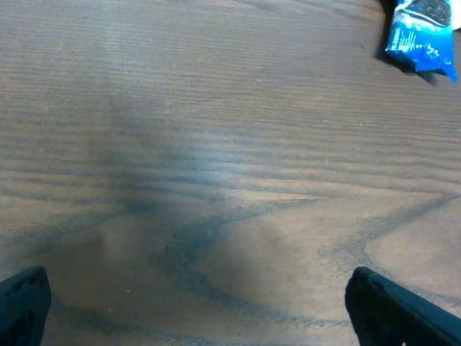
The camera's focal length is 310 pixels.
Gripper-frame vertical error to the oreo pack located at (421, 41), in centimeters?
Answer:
5.8 centimeters up
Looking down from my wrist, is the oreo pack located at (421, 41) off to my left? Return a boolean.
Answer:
false
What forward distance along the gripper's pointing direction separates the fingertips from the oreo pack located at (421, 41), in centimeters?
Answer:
about 21.4 centimeters
